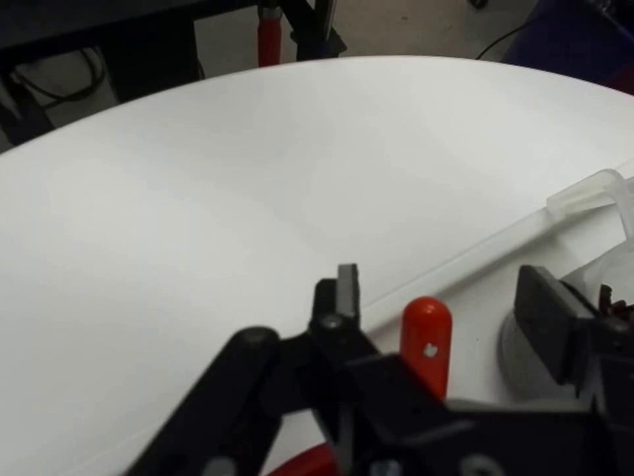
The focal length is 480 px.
(1) So how far away from us is the spot at pixel <229, 137> in this picture (millimeters)? Roughly is fine. Just the number.
Solution: 277
(2) how much behind the spot at pixel <139, 169> is the spot at pixel <590, 146>
[millimeters] Roughly is fine. Just the number.
Solution: 51
(3) The spot at pixel <561, 406> further away than the spot at pixel <572, 349>?
Solution: Nope.
(4) Compute the depth of the spot at pixel <419, 294> in camera coordinates. [millimeters] Roughly is fine. Just the number.
Solution: 231
(5) distance from camera to the spot at pixel <540, 231> (millimeters)? Roughly is fine. Just the number.
Solution: 255
(6) Distance, the spot at pixel <419, 294> to the spot at pixel <590, 146> (millimeters)? Roughly is fine. Just the number.
Solution: 180
(7) Measure how far the spot at pixel <139, 169> and the spot at pixel <572, 349> are from each other. [millimeters] Roughly is fine. Just the number.
Solution: 221
